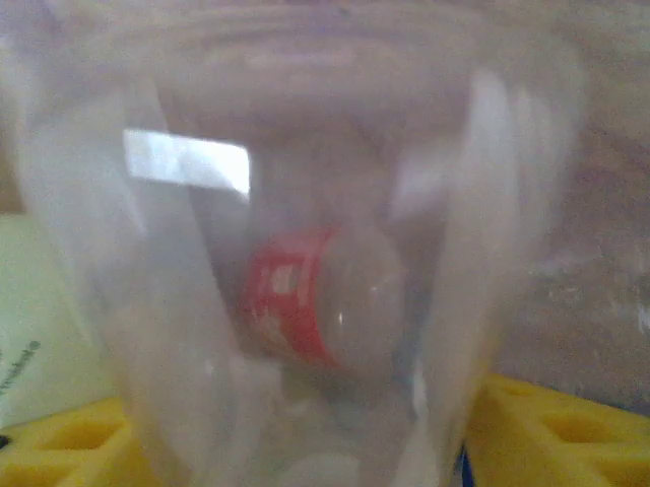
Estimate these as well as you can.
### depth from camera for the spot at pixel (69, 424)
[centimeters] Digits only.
6.9

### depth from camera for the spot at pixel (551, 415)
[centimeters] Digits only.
7.0

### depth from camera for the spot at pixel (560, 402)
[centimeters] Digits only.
7.3

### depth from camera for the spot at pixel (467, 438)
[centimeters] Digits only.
8.6

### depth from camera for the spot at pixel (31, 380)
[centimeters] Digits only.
7.9

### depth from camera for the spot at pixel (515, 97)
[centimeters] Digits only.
22.8

